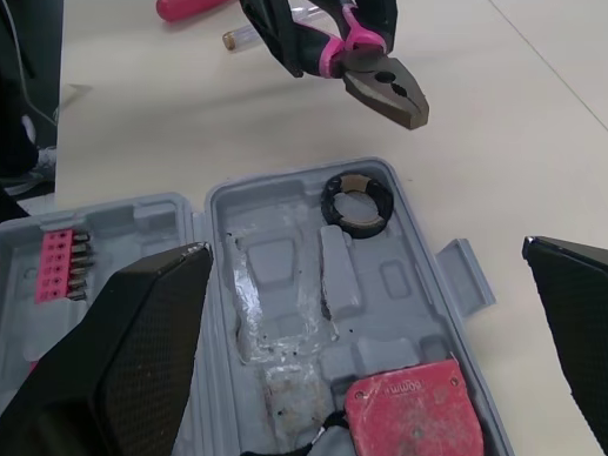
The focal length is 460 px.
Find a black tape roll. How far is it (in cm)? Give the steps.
Location: (353, 181)
Opposite edges: (326, 186), (387, 222)
Span in the image = √((387 − 326)² + (222 − 186)²) = 71 px
Physical span ≈ 4.4 cm
Distance = focal length × physical span ÷ span in the image = 460 × 4.4 ÷ 71 = 28.5 cm
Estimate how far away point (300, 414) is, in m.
0.222
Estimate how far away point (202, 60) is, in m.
0.394
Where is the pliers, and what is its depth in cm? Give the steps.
Location: (376, 78)
Opposite edges: (329, 78), (377, 31)
Span in the image = √((377 − 329)² + (78 − 31)²) = 67 px
Physical span ≈ 3.2 cm
Distance = focal length × physical span ÷ span in the image = 460 × 3.2 ÷ 67 = 22.0 cm
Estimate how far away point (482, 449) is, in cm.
20.3
